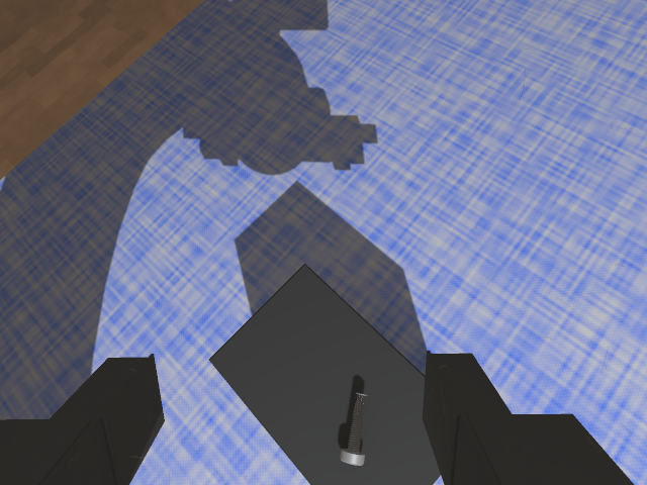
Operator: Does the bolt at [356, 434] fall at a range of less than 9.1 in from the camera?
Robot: Yes.
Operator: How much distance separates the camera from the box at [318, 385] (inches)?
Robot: 6.5
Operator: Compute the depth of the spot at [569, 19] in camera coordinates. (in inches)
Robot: 13.0
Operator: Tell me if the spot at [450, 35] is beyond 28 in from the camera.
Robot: No.
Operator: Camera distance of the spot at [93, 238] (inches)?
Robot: 12.6
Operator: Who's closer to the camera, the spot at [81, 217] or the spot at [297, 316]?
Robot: spot at [297, 316]
